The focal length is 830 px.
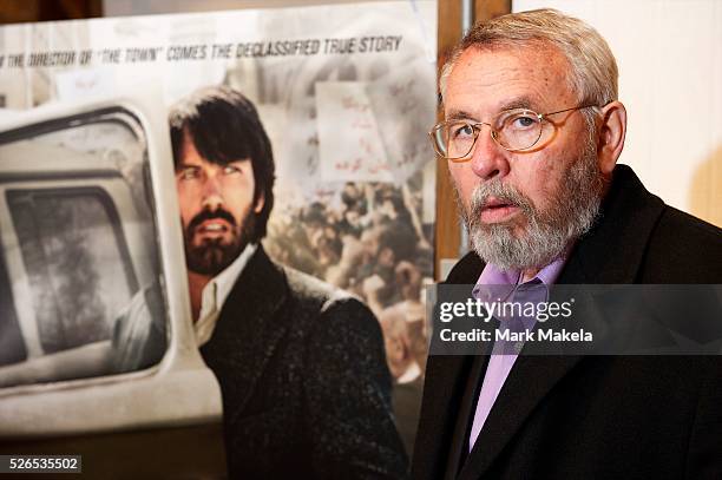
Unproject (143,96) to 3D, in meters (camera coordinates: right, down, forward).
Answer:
(-0.48, -0.32, 1.85)

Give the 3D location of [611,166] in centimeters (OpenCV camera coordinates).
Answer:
(32, -9, 105)

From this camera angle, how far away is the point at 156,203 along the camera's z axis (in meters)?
1.84

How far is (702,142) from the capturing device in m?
1.52

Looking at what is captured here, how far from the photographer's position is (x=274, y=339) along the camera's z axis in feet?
5.90

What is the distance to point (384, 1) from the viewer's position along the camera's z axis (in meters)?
1.70

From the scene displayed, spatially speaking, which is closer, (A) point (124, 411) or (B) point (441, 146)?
(B) point (441, 146)

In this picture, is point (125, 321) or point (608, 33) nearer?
point (608, 33)

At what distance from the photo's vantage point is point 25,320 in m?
1.92

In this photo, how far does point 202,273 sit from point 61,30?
2.12 ft

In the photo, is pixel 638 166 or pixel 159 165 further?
pixel 159 165

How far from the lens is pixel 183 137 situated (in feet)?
5.97

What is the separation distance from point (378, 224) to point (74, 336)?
0.76 meters

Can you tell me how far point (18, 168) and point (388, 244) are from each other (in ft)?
2.93

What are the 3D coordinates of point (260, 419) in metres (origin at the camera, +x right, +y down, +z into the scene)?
(-0.22, 0.39, 1.80)

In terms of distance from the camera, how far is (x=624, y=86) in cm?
157

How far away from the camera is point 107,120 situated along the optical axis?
186 centimetres

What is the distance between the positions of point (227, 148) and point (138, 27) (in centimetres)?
35

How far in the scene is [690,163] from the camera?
1526mm

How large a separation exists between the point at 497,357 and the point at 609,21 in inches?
32.4

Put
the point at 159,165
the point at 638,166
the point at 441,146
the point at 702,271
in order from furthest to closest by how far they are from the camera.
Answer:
the point at 159,165, the point at 638,166, the point at 441,146, the point at 702,271

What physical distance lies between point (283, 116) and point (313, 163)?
0.12 m

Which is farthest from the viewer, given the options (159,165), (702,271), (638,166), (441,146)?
(159,165)
